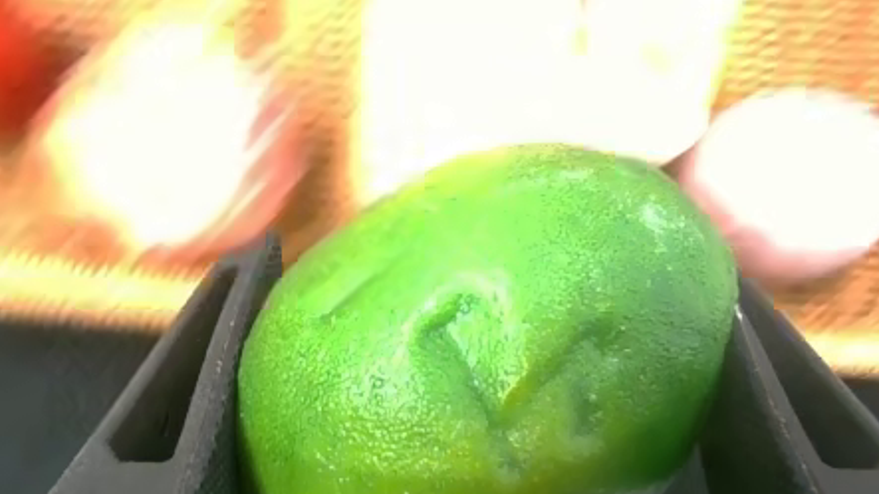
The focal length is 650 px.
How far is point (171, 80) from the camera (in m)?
0.169
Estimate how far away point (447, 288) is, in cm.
7.9
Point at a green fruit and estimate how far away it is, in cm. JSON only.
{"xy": [485, 348], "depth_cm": 7.8}
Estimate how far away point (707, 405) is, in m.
0.097
